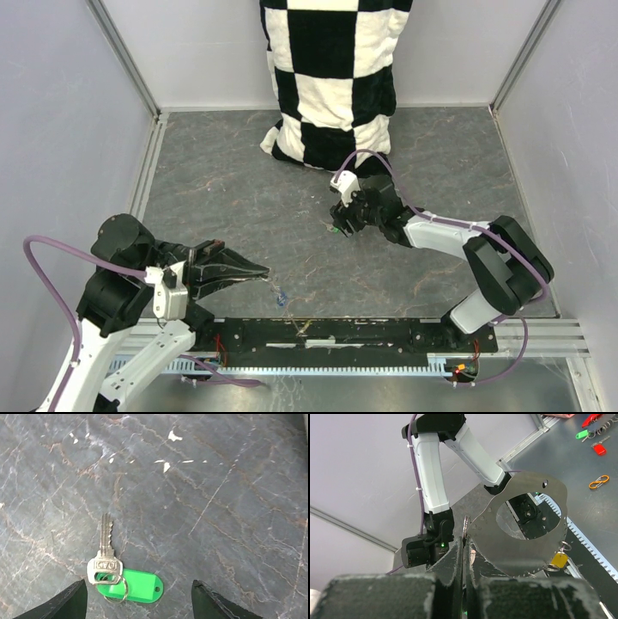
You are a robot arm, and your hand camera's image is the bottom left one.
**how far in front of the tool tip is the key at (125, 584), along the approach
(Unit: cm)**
Around 2.5 cm forward.

